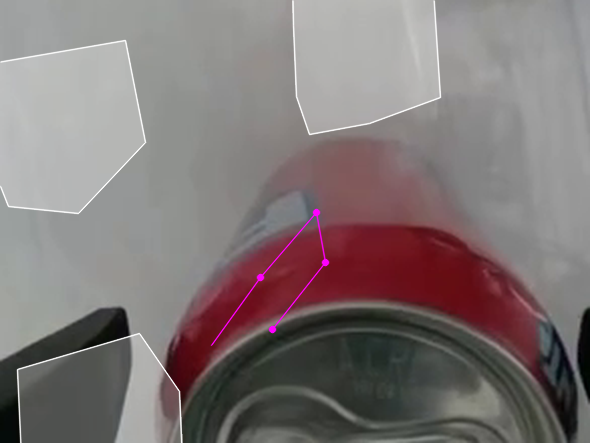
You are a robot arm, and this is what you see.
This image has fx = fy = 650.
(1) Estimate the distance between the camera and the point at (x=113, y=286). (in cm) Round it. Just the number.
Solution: 21
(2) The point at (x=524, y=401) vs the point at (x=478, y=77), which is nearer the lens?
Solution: point at (x=524, y=401)
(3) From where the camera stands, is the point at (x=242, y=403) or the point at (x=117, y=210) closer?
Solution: point at (x=242, y=403)
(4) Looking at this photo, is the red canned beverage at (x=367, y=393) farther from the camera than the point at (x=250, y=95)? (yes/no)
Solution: No
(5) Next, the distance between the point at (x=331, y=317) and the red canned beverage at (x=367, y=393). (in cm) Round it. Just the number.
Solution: 1
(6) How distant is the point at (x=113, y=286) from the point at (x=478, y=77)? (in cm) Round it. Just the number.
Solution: 13
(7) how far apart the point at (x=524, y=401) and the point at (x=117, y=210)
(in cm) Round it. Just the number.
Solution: 15
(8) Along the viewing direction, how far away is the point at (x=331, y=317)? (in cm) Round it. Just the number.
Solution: 8
